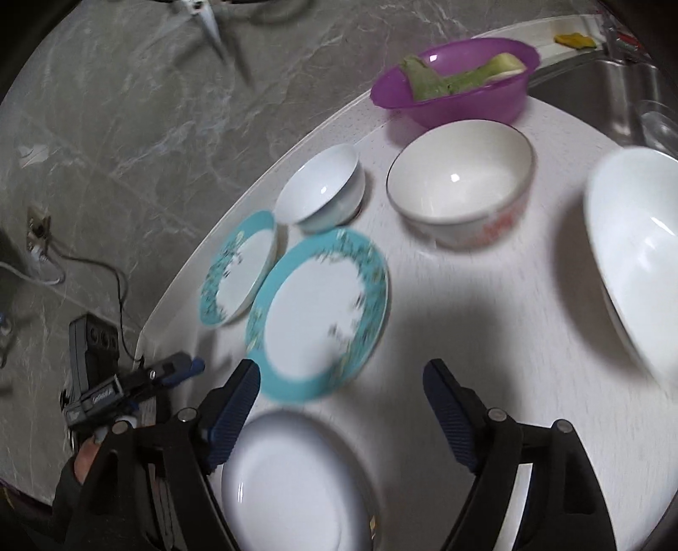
dist the surface at [121, 327] to the surface at [280, 80] = 773 millimetres.
the surface at [324, 223] depth from viewpoint = 281 millimetres.
the surface at [184, 162] / the surface at [134, 190] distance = 130 millimetres.
Euclidean the surface at [419, 470]–the surface at [324, 223] = 255 millimetres.
